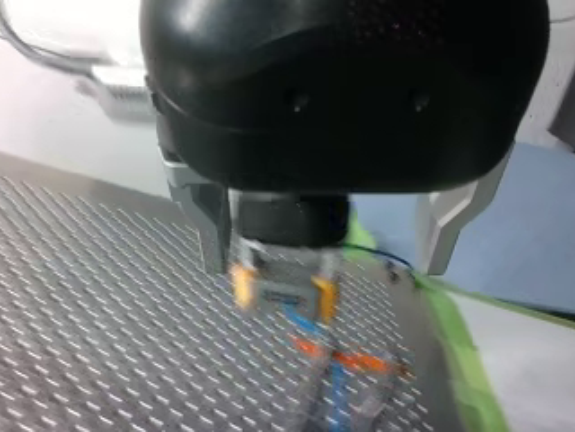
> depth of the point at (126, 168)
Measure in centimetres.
About 82.9 centimetres.
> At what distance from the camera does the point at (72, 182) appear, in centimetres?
About 62.4 centimetres.
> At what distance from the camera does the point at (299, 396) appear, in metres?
About 0.407 metres.
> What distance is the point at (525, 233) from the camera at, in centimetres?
About 82.6 centimetres.
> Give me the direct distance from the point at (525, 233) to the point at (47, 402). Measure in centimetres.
About 71.2 centimetres.
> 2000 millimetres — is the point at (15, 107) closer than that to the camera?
Yep.
